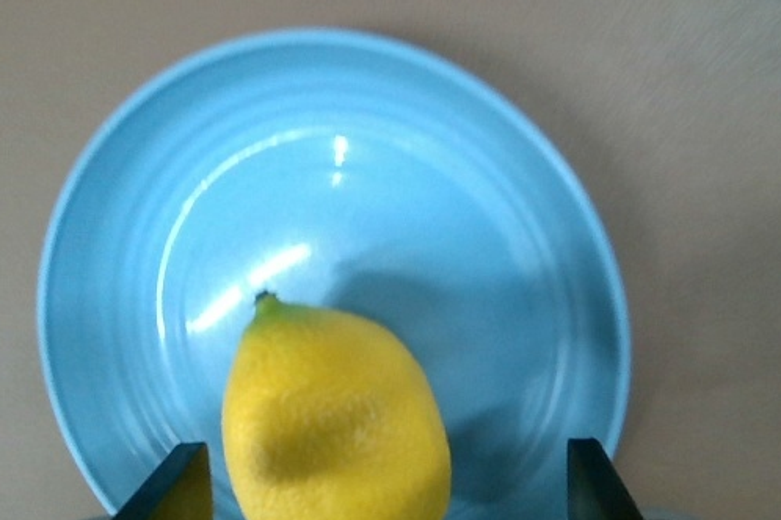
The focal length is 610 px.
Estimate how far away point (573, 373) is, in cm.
19.0
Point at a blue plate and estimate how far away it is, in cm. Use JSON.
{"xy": [397, 165], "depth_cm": 19.6}
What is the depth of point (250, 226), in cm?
21.3
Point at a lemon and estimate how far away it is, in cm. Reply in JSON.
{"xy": [334, 444], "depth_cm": 15.5}
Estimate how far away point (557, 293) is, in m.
0.19
